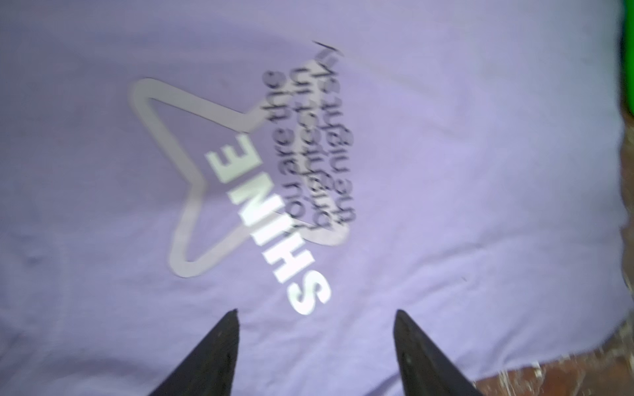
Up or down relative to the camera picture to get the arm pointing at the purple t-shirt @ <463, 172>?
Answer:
up
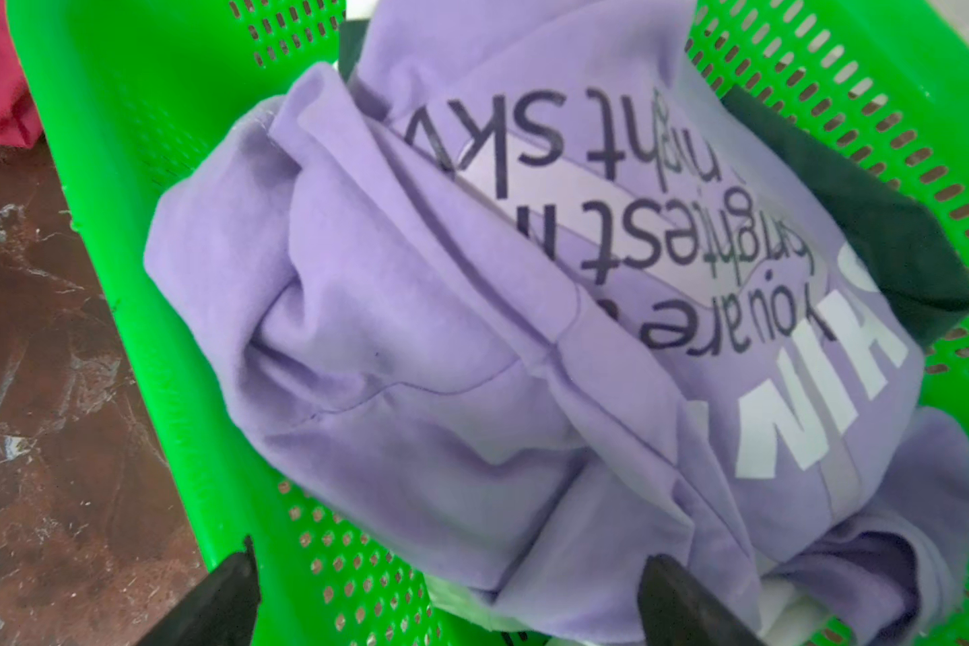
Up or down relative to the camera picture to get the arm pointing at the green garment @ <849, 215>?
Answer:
up
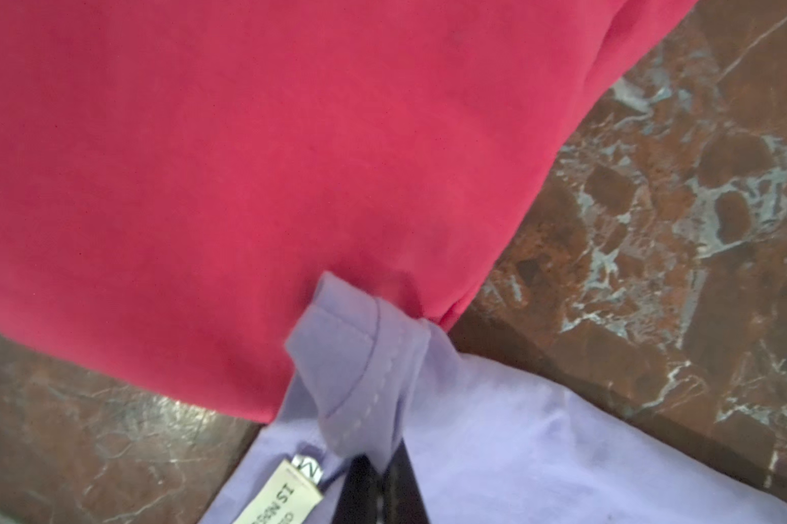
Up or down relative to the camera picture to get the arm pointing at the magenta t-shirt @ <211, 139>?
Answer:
up
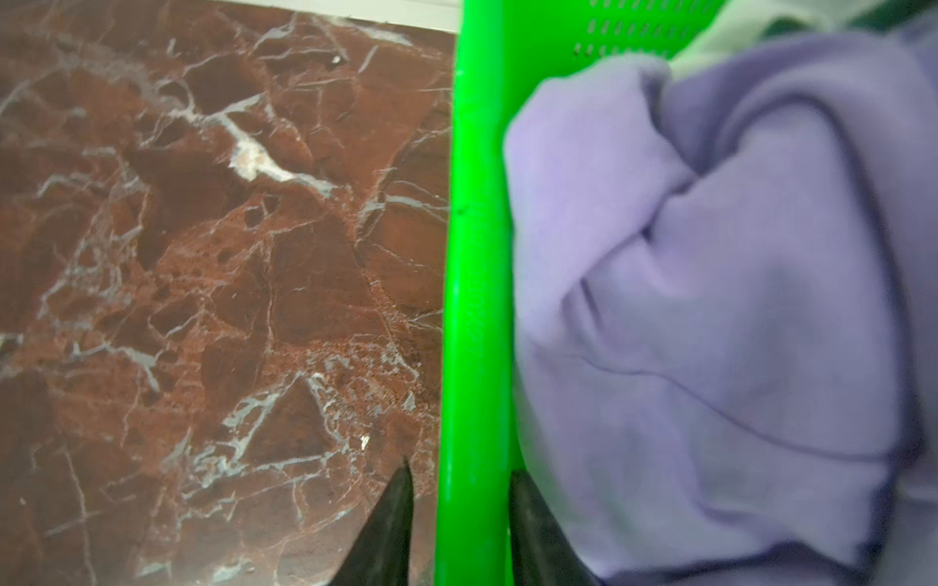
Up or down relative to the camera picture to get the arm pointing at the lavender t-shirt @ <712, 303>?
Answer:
up
